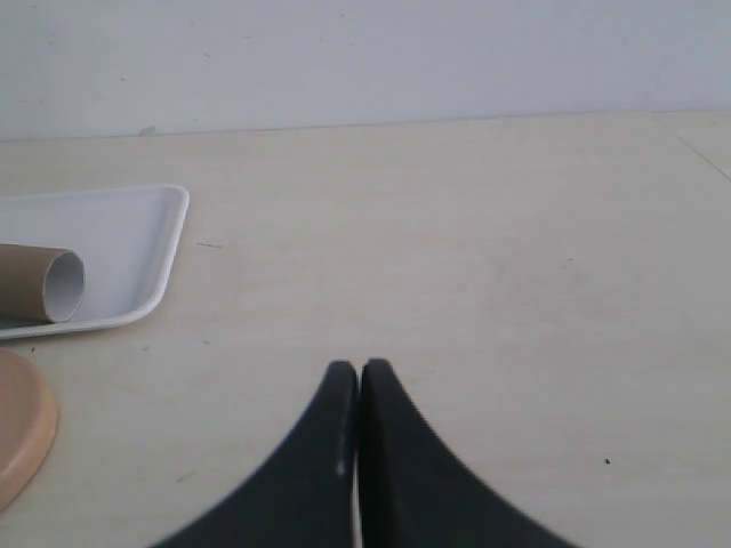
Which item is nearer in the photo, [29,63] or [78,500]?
[78,500]

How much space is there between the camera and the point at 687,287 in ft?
1.373

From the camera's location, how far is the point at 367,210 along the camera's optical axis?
527mm

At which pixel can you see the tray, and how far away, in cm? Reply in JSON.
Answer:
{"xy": [127, 244], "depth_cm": 48.8}

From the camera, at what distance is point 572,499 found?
0.284 meters

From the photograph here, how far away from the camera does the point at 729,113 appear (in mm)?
685

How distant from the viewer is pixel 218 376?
36.2cm

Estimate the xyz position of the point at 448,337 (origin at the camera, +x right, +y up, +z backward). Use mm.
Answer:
(57, -59, -382)

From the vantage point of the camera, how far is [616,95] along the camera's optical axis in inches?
27.42

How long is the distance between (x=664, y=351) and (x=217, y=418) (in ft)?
0.930

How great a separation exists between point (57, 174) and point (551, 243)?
1.689 feet

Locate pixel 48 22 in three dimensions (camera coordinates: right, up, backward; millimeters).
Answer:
(-338, 245, -610)

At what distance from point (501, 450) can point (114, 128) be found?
59.1 cm

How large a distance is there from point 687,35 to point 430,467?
739 millimetres

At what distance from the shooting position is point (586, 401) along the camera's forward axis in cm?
33.4

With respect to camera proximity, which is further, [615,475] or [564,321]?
[564,321]

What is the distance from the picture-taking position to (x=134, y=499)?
0.962 ft

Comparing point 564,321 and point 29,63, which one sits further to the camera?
point 29,63
